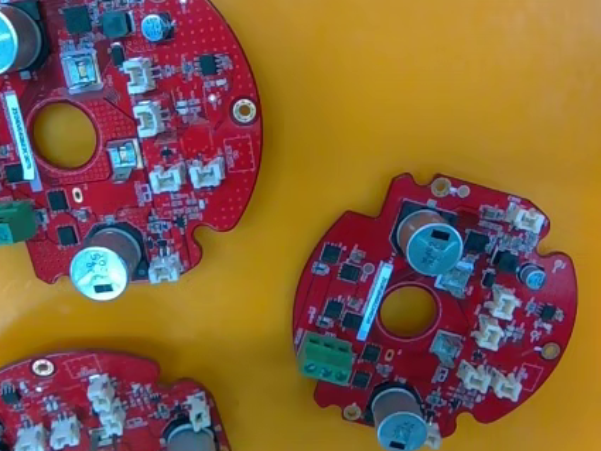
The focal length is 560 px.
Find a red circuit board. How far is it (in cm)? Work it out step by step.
Position in the image: (540, 328)
Edges: (299, 284), (571, 327)
Apparent span = sqrt((571 - 299)^2 + (327 - 284)^2) = 275 px
Real span: about 9.1 cm
Distance = focal length * real span / apparent span = 560 * 9.1 / 275 = 18.5 cm
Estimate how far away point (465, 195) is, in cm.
16.9
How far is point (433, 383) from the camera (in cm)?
19.0
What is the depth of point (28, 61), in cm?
13.9
